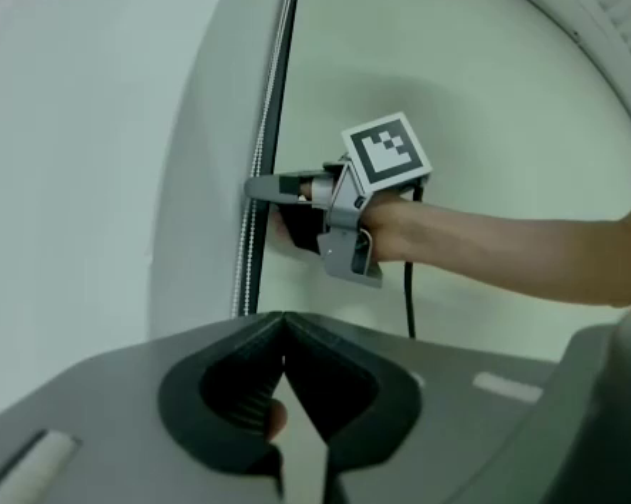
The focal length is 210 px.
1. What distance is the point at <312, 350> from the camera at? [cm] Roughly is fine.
About 9 cm from the camera.
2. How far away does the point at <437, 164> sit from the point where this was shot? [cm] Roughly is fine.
The depth is 32 cm.
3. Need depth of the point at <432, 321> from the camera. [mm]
Roughly 338 mm from the viewpoint.
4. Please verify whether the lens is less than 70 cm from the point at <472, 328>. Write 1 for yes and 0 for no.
1
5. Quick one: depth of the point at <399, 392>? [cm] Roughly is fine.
5 cm or so.
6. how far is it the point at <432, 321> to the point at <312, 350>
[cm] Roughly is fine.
That's roughly 32 cm.
